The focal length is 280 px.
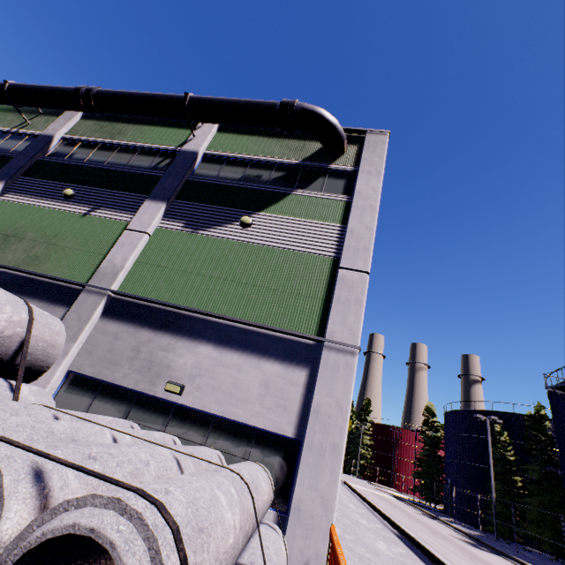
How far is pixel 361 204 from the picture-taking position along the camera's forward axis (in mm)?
10383

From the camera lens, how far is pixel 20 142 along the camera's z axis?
48.2 ft

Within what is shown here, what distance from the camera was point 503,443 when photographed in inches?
1215

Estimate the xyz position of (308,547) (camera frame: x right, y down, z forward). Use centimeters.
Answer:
(53, 538, 573)

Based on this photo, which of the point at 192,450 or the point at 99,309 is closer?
the point at 192,450

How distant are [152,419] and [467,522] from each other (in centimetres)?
4160

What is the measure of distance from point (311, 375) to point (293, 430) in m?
1.40

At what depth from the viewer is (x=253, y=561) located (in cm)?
377

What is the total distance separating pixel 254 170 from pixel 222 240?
4.02m

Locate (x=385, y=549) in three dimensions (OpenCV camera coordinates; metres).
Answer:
(4.33, 11.24, 11.89)

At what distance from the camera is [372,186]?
10.8 m

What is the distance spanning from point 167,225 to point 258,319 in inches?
214

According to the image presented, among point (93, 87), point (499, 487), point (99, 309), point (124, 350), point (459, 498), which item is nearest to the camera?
point (124, 350)

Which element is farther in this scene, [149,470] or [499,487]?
[499,487]

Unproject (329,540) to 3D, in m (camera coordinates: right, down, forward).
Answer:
(0.93, 5.07, 5.54)

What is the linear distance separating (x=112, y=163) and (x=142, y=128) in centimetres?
267

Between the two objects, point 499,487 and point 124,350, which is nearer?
point 124,350

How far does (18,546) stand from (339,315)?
737 cm

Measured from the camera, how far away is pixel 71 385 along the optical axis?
810 cm

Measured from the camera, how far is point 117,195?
11906 mm

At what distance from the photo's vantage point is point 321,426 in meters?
6.81

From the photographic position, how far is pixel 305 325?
8.38m

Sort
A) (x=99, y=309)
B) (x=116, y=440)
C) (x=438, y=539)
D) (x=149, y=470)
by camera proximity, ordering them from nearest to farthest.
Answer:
(x=149, y=470) < (x=116, y=440) < (x=99, y=309) < (x=438, y=539)
